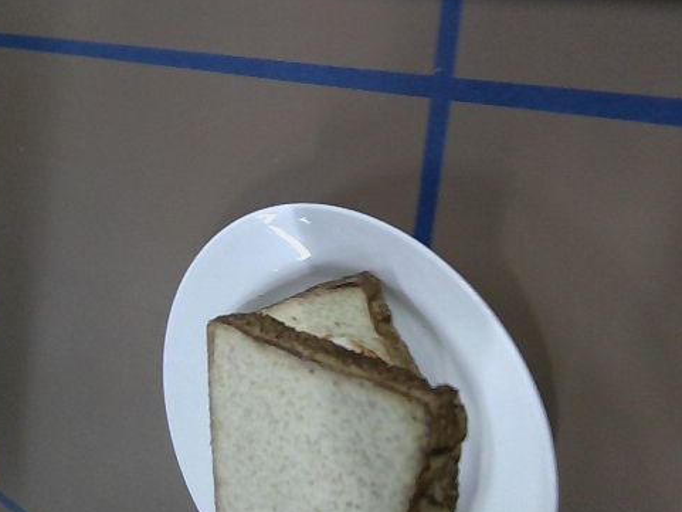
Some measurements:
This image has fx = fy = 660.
What depth would a depth sensor at the camera report for the spot at pixel (138, 131)? In cm, please. A rough figure will do. Answer in a sentence.
=> In camera coordinates, the spot at pixel (138, 131) has a depth of 41 centimetres.
Where along the depth axis is the spot at pixel (47, 221), counting from the camera? In cm, please. A rough figure will do. Answer in a sentence.
=> The range from the camera to the spot at pixel (47, 221) is 47 centimetres.
which one closer to camera, the spot at pixel (241, 54) or the spot at pixel (46, 334)? Answer in a sentence.
=> The nearer to the camera, of the spot at pixel (241, 54) and the spot at pixel (46, 334), is the spot at pixel (241, 54).
Camera-wise, the spot at pixel (275, 302) or the spot at pixel (46, 26), which is closer? Answer in a sentence.
=> Out of the spot at pixel (275, 302) and the spot at pixel (46, 26), closest to the camera is the spot at pixel (275, 302).
How far from the camera would you say the spot at pixel (67, 214) is? In cm, please. A rough figure will do. Answer in a sentence.
=> The spot at pixel (67, 214) appears at a camera distance of 46 centimetres.
